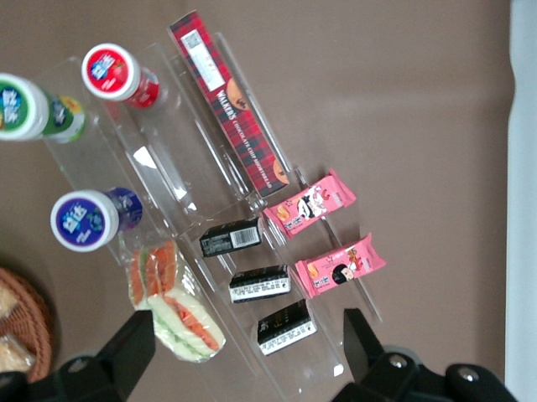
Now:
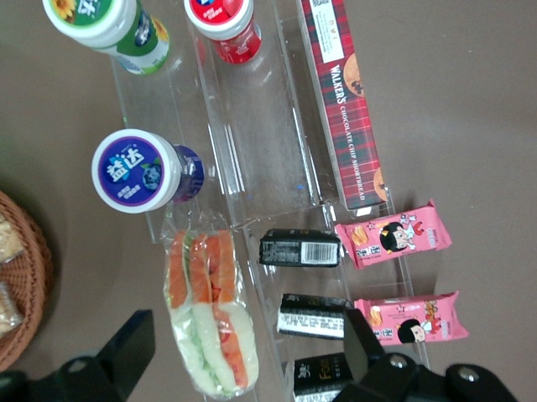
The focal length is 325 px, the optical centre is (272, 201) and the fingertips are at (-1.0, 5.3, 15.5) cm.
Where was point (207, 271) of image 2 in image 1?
[157, 274]
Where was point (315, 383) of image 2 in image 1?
[271, 331]
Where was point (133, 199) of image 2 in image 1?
[88, 241]
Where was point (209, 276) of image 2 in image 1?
[159, 277]
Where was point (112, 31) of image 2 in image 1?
[36, 125]
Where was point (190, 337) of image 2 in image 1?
[156, 321]
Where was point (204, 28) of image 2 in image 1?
[106, 96]
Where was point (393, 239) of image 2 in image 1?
[309, 208]
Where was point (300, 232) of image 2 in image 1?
[229, 225]
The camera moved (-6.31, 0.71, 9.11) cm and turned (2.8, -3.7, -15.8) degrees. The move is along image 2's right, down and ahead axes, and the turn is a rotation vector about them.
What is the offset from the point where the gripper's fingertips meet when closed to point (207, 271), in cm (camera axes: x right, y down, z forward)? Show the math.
Match in image 1: (157, 274)
Lens distortion: small
With the camera's turn undone = (157, 274) rotated by (-2.8, 3.7, 15.8) degrees = (162, 258)
Shift in x = 162 - 207 = -45 px
Pixels from centre = 162 - 272 = -110 px
Depth = (focal length * move right - pixels from centre * move ahead) / shift = (325 * (-6.31) - (-110) * 9.11) / (-45) = (-2050.75 - (-1002.1)) / (-45) = -1048.65 / (-45) = 23.3 cm
Right of the camera = (x - centre x) * depth / focal length = (207 - 272) * 23.3 / 325 = -4.7 cm
Down from the camera = (y - centre y) * depth / focal length = (271 - 201) * 23.3 / 325 = 5.0 cm
Offset = (right, down, depth) - fingertips = (-4.7, 5.0, 23.3) - (-1.0, 5.3, 15.5) = (-3.7, -0.3, 7.8) cm
Between the fingers? no
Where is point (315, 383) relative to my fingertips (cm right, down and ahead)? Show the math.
Match in image 1: (271, 331)
Lens distortion: small
With the camera's turn undone = (271, 331) rotated by (-2.8, 3.7, 15.8) degrees = (254, 347)
Shift in x = 254 - 315 = -61 px
Pixels from centre = 254 - 272 = -18 px
Depth = (focal length * move right - pixels from centre * move ahead) / shift = (325 * (-6.31) - (-18) * 9.11) / (-61) = (-2050.75 - (-163.98)) / (-61) = -1886.77 / (-61) = 30.9 cm
Right of the camera: about 4.1 cm
Down from the camera: about 17.6 cm
Offset = (right, down, depth) - fingertips = (4.1, 17.6, 30.9) - (-1.0, 5.3, 15.5) = (5.1, 12.3, 15.4) cm
Between the fingers? no
